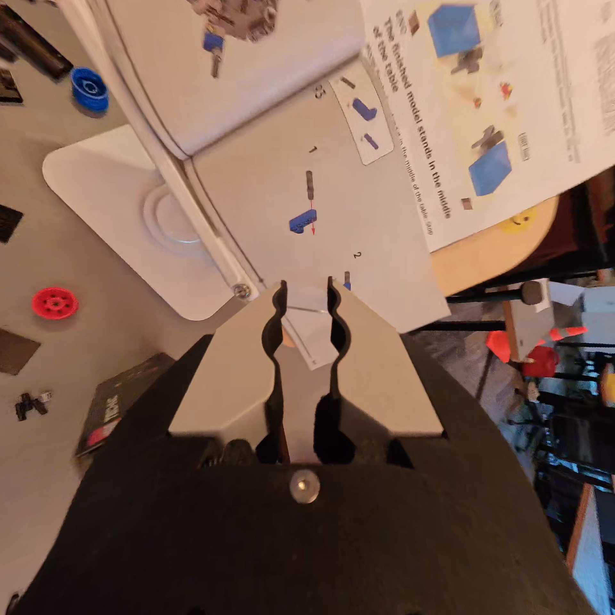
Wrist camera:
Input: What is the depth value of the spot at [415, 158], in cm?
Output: 16.9 cm or so.
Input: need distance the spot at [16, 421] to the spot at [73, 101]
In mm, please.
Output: About 326 mm apart.
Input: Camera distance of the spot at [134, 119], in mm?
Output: Depth: 152 mm.
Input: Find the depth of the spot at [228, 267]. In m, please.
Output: 0.182 m.
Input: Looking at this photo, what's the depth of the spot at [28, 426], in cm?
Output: That's 24.2 cm.
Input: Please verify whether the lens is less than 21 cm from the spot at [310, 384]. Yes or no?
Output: No.
